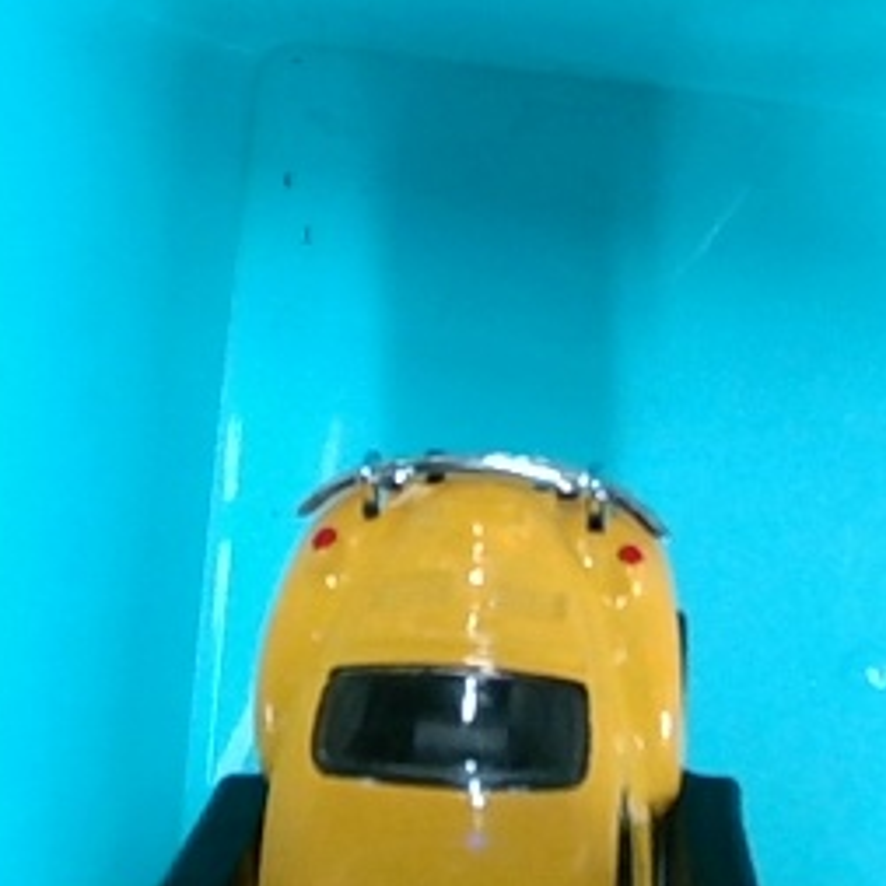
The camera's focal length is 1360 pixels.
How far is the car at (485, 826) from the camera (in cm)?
14.6
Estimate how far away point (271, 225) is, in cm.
30.4
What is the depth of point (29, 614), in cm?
26.0
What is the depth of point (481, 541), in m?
0.15
